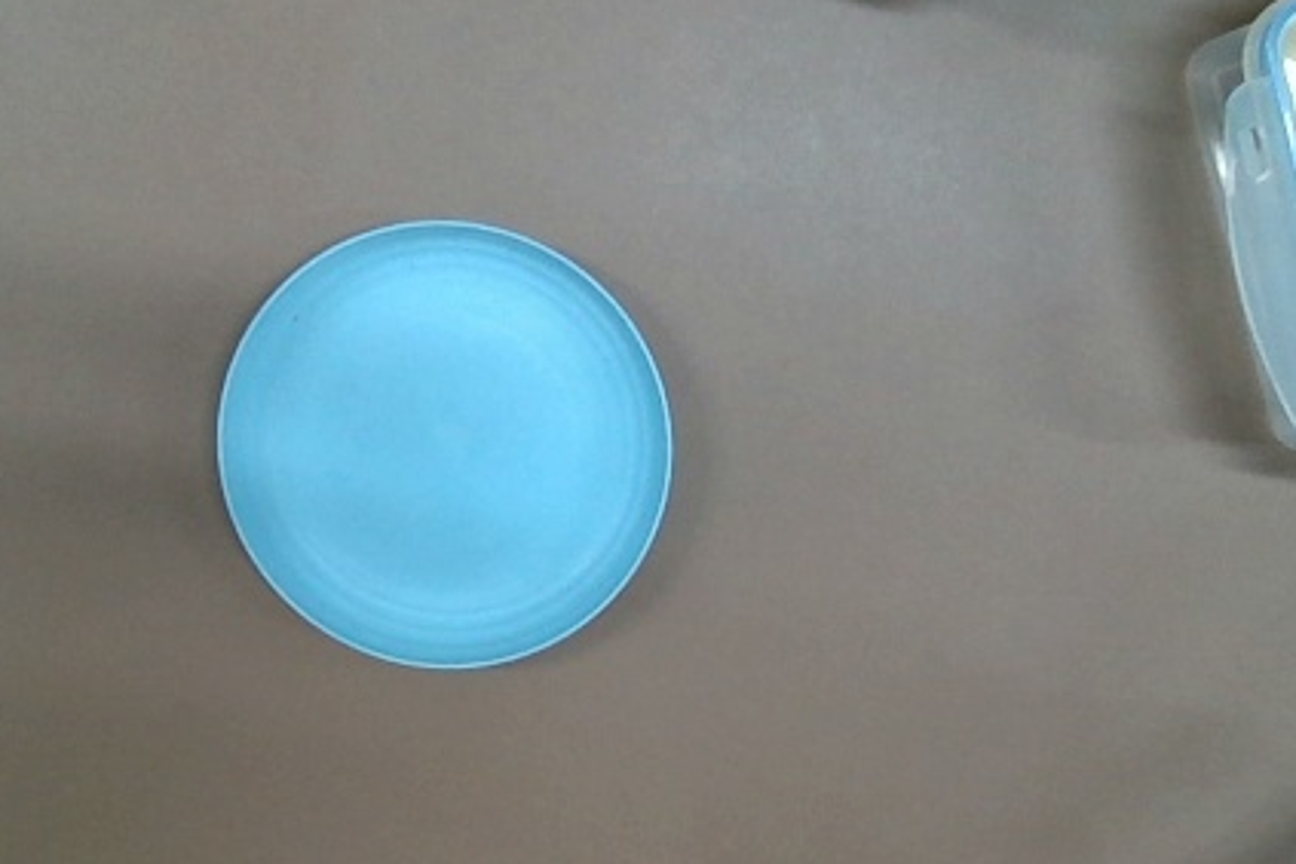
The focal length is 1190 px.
To fit around the light blue plate at pixel x=448, y=454, the fingers should spread 8.0 inches.
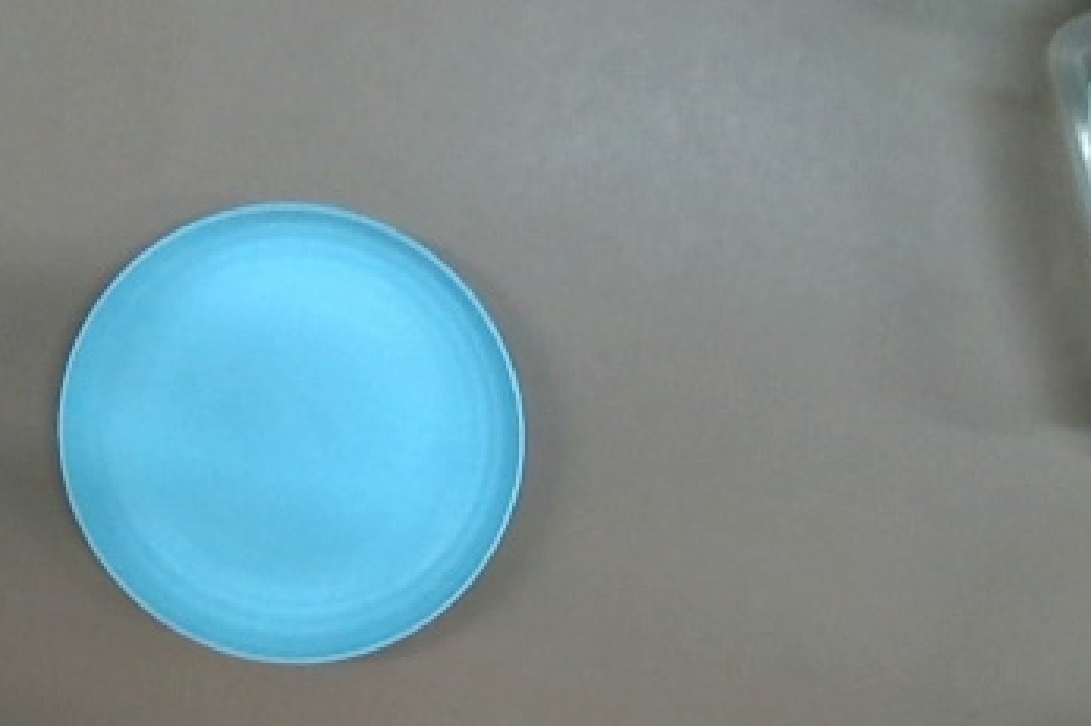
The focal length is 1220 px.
To fit around the blue plate at pixel x=290, y=429, the fingers should spread 7.9 inches.
